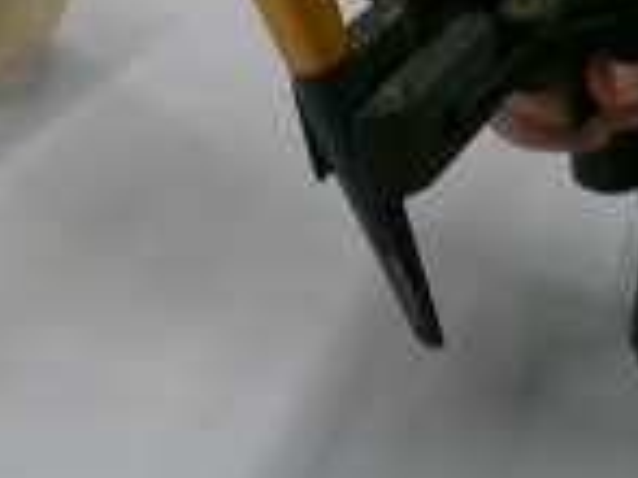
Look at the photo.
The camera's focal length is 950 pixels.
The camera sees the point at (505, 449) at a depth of 13.3 inches.
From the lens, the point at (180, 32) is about 17.4 inches away.
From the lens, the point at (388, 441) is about 12.5 inches away.
